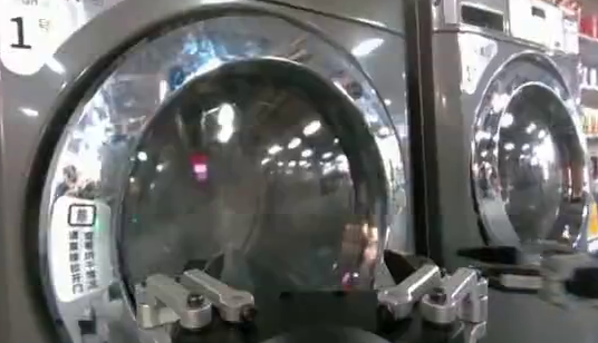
Estimate the real-world distance between pixel <11, 100> and the door at <244, 164>.
Around 27.3 centimeters

Please determine whether the door at <244, 164> is closer to the camera than pixel <12, 339>. Yes or no?
No

Does pixel <107, 60> lie beyond 90 centimeters of the camera? Yes or no?
No

How far into the scene is pixel <249, 66>, counting from the camera?
Around 49.0 centimeters

